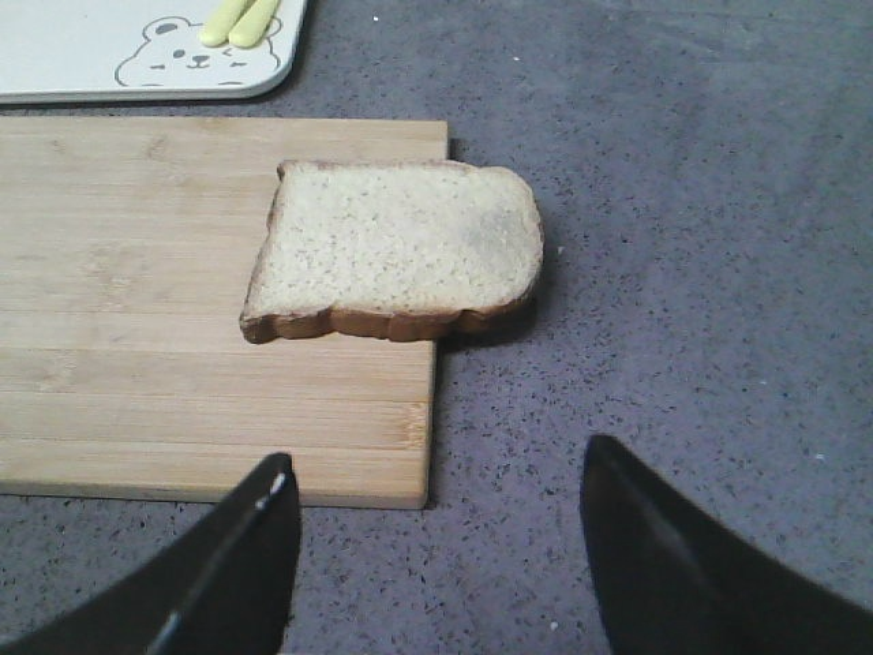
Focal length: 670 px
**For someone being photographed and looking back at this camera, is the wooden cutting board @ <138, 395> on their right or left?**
Right

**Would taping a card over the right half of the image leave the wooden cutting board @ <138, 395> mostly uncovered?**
Yes

